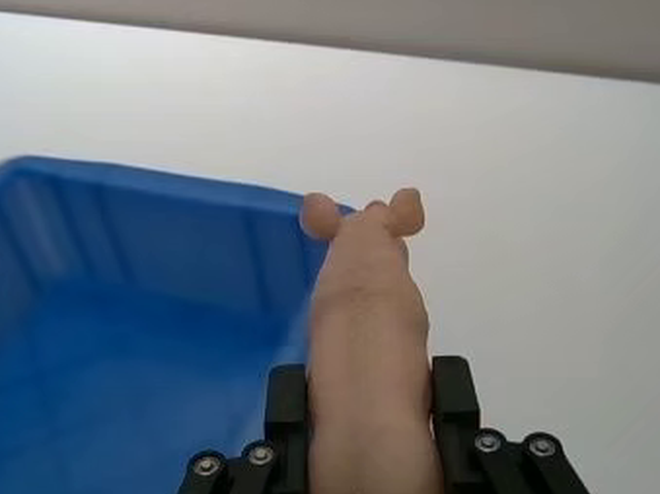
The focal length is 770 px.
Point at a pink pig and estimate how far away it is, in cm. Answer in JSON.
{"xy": [374, 467], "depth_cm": 14.6}
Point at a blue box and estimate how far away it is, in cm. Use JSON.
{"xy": [6, 409], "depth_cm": 32.9}
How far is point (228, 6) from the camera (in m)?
0.58
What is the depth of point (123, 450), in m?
0.31
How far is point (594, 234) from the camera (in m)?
0.39
